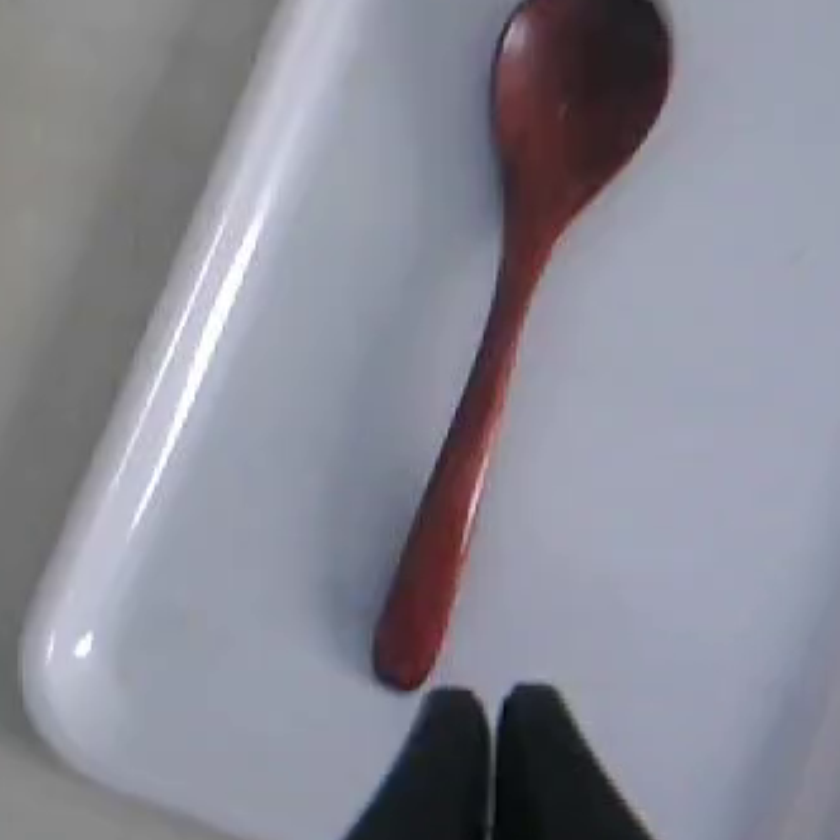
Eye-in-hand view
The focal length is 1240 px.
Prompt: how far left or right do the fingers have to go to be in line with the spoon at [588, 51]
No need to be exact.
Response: Right by 2 cm

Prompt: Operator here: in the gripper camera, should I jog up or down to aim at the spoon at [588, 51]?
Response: Up

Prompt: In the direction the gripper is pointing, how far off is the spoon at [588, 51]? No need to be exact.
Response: 21 cm

